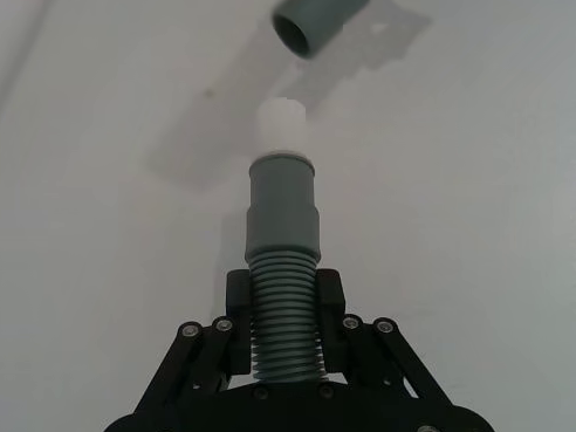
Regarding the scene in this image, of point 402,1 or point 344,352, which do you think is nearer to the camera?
point 344,352

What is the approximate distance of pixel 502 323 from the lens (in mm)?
180

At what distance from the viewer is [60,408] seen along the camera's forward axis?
166 millimetres

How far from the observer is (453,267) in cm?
19.1

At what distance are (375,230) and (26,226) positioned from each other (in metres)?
0.15

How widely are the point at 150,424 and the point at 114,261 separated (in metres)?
0.11

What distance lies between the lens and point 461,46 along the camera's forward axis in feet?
0.81

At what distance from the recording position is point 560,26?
0.831ft

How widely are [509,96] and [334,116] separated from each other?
0.09 m

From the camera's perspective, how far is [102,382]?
170 millimetres

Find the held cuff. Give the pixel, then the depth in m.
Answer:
(282, 201), 0.162 m

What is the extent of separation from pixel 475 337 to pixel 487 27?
170 mm

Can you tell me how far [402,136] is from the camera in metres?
0.22

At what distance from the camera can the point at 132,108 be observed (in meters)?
0.24

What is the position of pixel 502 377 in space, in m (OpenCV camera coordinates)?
(0.079, 0.060, 0.170)

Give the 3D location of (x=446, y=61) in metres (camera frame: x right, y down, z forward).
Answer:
(0.082, -0.080, 0.244)

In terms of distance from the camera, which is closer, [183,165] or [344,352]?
[344,352]
